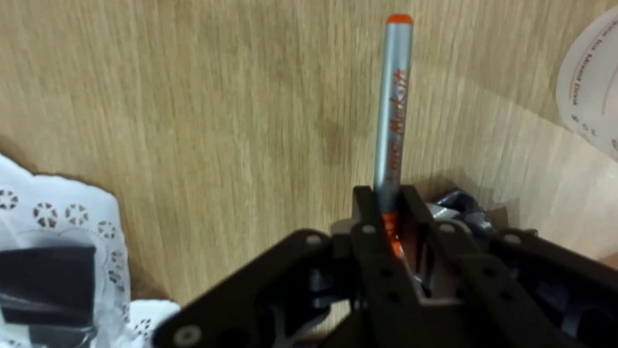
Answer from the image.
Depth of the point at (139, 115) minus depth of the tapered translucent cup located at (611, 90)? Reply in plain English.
Roughly 3.5 cm farther from the camera.
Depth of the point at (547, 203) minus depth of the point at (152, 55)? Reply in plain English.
Roughly 4.0 cm farther from the camera.
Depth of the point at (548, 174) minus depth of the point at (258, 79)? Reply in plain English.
Roughly 2.8 cm farther from the camera.
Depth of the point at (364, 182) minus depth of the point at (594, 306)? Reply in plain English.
Roughly 9.8 cm farther from the camera.
